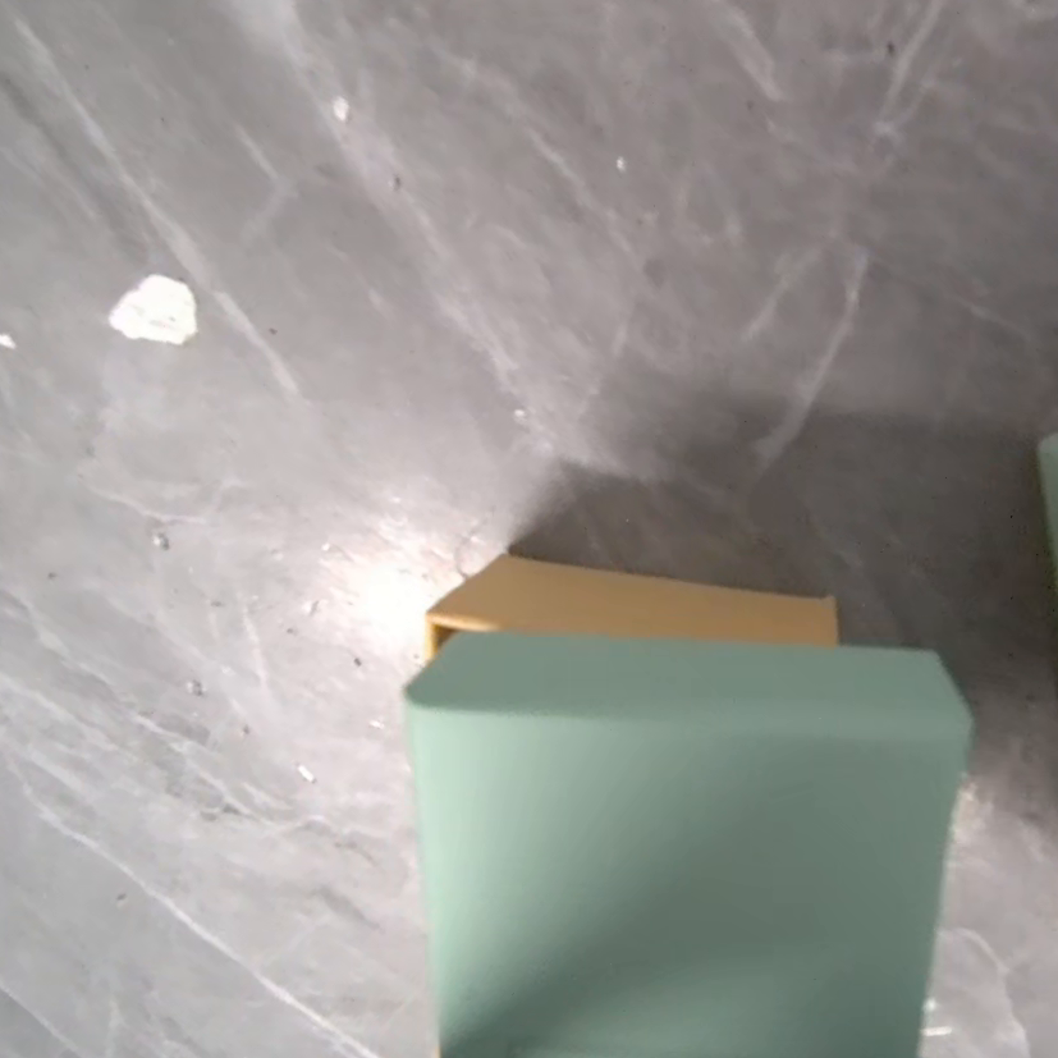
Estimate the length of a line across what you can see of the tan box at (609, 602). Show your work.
Real span ≈ 5.1 cm
Endpoints: (431, 607), (812, 597)
Apparent span = sqrt((812 - 431)^2 + (607 - 597)^2) = 381 px
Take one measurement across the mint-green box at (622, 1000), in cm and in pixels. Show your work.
Real span ≈ 4.6 cm
Endpoints: (434, 985), (920, 1024)
Apparent span = sqrt((920 - 434)^2 + (1024 - 985)^2) = 488 px
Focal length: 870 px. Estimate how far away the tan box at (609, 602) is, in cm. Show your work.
Distance from the camera = focal length * real span / apparent span = 870 * 5.1 / 381 = 11.6 cm
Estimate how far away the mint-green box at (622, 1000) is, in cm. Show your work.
Distance from the camera = focal length * real span / apparent span = 870 * 4.6 / 488 = 8.2 cm
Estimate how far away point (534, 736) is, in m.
0.08
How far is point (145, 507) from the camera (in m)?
0.13
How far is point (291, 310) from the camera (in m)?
0.12
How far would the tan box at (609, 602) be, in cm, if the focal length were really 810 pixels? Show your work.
Distance from the camera = focal length * real span / apparent span = 810 * 5.1 / 381 = 10.8 cm
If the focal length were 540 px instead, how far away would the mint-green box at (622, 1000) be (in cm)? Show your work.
Distance from the camera = focal length * real span / apparent span = 540 * 4.6 / 488 = 5.1 cm
